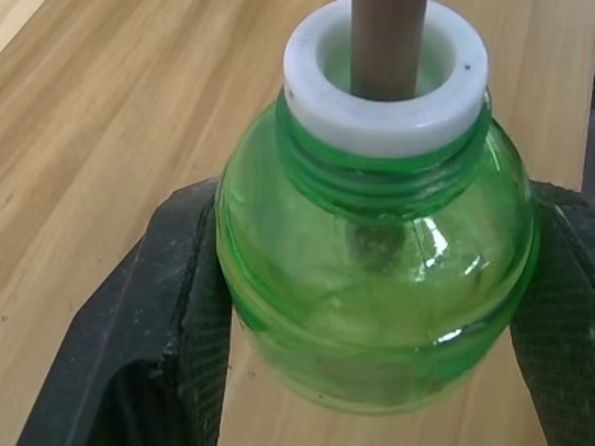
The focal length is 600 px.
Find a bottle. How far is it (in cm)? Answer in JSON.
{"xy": [379, 232], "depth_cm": 6.6}
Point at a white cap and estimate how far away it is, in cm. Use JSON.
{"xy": [368, 129], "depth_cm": 5.7}
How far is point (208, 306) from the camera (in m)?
0.07
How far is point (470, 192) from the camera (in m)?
0.07
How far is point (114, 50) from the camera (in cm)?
23.7
